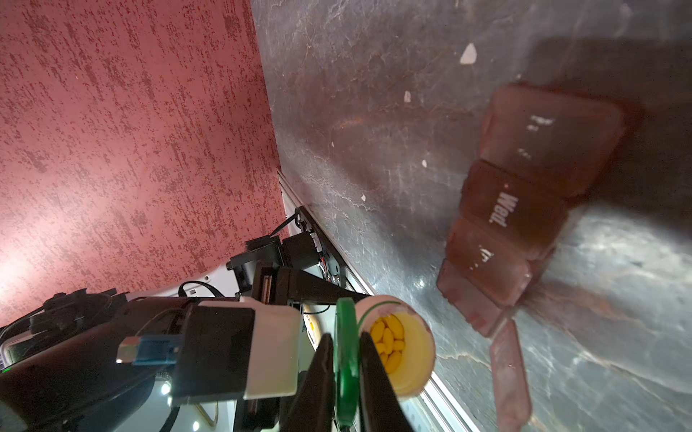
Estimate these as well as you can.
Query: Which would the camera see as farther away: the surface at (x=282, y=53) or the surface at (x=135, y=208)? Reply in plain English.
Result: The more distant is the surface at (x=135, y=208).
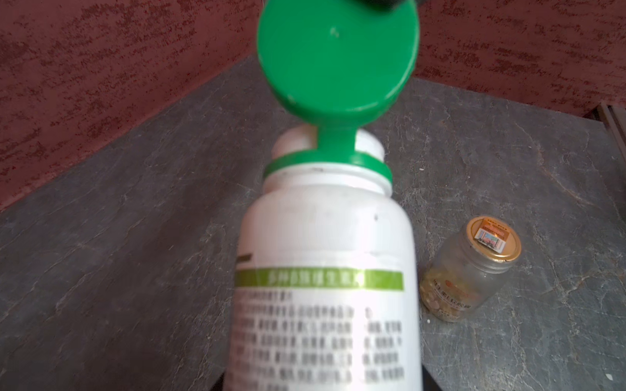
Query: Which would the camera see as farther away: the surface at (x=450, y=109) or the surface at (x=565, y=182)? Reply in plain English.
Result: The more distant is the surface at (x=450, y=109).
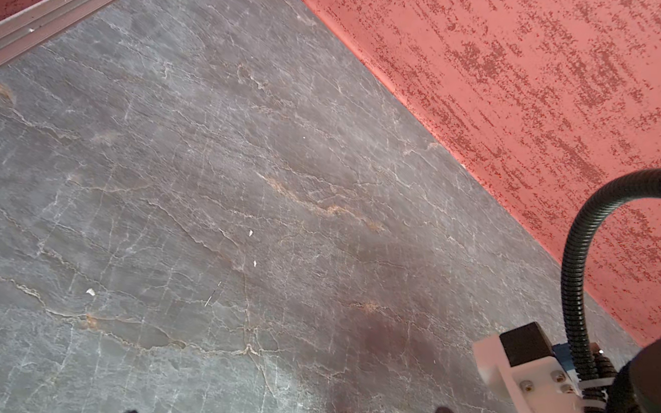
Query: Which would the camera see as farther away: the surface at (x=35, y=36) or the surface at (x=606, y=284)? Reply in plain English.
Result: The more distant is the surface at (x=606, y=284).
